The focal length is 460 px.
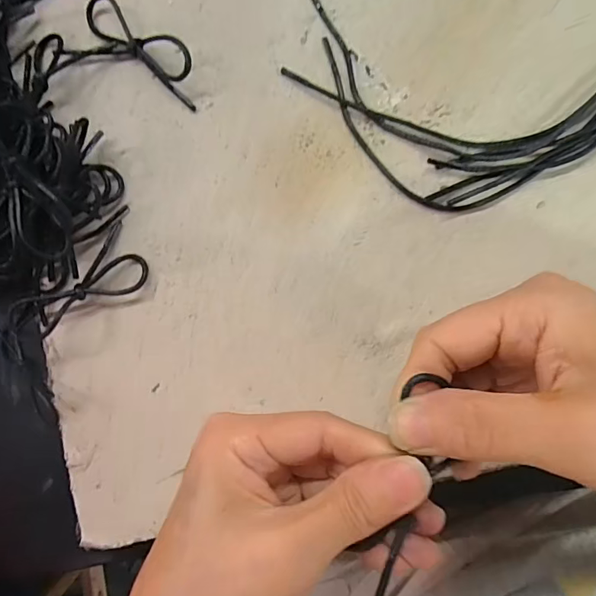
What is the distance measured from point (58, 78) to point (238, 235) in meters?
0.135

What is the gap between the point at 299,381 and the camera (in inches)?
8.98

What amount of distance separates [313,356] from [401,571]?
0.201 m

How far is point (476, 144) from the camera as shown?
0.227 m

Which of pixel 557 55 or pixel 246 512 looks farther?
pixel 557 55

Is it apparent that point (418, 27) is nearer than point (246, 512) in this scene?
No

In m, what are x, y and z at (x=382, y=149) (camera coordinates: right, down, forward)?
(0.041, -0.073, 0.231)

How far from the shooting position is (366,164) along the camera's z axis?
23.2 centimetres

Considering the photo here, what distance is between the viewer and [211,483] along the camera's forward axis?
15.6cm

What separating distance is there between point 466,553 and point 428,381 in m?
0.218

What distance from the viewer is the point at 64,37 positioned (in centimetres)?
24.9

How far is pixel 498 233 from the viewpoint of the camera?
8.90 inches

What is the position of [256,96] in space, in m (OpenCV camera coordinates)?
(-0.022, -0.104, 0.239)

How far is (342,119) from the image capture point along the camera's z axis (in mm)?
234

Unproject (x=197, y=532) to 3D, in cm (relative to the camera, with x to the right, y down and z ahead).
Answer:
(-3.3, 7.7, 14.8)

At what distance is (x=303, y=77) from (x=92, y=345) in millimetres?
176

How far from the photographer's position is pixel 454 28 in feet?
0.766

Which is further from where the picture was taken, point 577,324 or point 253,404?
point 253,404

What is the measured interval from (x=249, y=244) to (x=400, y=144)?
90 millimetres

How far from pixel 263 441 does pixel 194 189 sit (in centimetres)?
13.8

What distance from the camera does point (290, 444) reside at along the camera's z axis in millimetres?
165
